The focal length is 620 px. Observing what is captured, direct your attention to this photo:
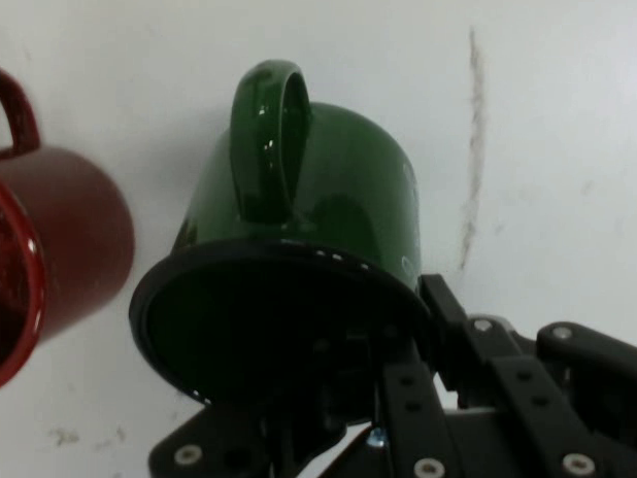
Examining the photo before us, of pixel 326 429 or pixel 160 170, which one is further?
pixel 160 170

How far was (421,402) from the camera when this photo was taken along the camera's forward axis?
0.375 ft

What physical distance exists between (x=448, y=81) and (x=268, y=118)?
5.31 inches

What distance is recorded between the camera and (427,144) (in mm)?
266

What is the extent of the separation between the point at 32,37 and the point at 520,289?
0.798 feet

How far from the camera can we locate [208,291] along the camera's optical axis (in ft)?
0.678

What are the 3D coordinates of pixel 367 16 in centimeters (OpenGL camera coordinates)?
(2.0, 9.3, -26.1)

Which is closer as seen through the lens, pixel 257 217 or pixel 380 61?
pixel 257 217

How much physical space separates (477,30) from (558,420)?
192mm

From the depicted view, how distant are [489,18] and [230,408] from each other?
7.84 inches

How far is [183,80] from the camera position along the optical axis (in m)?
0.276

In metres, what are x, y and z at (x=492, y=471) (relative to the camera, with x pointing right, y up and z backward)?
(0.028, -0.037, -0.101)

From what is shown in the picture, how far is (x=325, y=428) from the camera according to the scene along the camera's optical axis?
14.7 cm

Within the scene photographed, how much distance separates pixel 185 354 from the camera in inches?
7.78

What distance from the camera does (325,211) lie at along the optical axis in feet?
0.527

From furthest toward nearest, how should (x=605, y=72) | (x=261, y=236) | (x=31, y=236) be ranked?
(x=605, y=72)
(x=31, y=236)
(x=261, y=236)

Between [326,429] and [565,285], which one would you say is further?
[565,285]

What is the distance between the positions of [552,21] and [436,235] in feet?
0.320

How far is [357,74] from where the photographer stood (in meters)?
0.265

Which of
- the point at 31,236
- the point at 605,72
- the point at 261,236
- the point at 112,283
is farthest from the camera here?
the point at 112,283

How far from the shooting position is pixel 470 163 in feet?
0.870

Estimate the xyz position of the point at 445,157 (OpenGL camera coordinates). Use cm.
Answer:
(5.4, 3.5, -26.6)

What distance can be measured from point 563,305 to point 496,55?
0.362 feet
